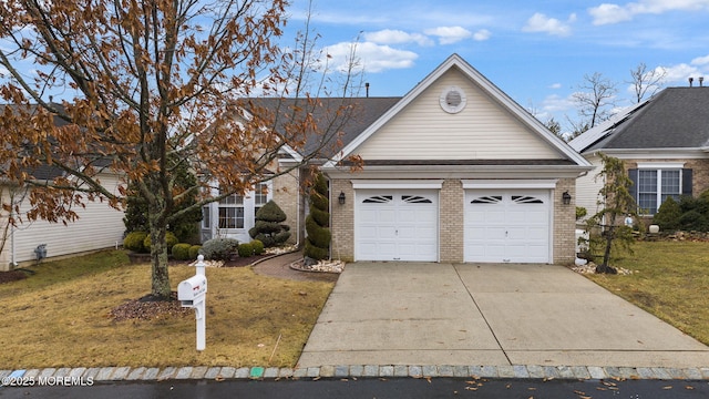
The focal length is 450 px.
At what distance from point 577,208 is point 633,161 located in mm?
3082

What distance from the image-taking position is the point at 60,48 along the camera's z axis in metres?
6.13

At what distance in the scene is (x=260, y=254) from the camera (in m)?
14.7

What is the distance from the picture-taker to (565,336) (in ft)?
21.4

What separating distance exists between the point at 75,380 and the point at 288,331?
2760 millimetres

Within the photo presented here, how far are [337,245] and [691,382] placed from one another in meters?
9.21

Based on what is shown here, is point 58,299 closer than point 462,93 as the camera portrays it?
Yes

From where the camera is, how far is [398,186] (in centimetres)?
1297

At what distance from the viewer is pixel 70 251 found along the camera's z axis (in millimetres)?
16109

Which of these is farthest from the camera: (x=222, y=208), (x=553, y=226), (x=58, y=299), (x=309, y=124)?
(x=222, y=208)

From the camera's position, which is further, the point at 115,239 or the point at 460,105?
the point at 115,239

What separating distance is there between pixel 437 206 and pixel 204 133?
750 centimetres

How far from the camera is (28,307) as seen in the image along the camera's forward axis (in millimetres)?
8672

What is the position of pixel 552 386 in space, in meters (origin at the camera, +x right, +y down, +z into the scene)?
(2.21, 2.09, 4.98)

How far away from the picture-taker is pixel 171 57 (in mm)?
7125

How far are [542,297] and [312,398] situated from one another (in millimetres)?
5958

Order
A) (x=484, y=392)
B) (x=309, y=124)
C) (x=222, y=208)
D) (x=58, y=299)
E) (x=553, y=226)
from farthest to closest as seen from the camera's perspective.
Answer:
(x=222, y=208)
(x=553, y=226)
(x=58, y=299)
(x=309, y=124)
(x=484, y=392)

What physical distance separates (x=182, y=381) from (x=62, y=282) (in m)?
9.14

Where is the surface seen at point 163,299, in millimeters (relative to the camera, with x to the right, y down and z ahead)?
(-3448, 1809, 8039)

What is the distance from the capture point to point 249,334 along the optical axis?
6680 mm

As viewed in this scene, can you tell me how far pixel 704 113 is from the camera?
811 inches

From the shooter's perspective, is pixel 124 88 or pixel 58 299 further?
pixel 58 299

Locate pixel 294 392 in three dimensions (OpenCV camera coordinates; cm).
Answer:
(-65, 210, 483)
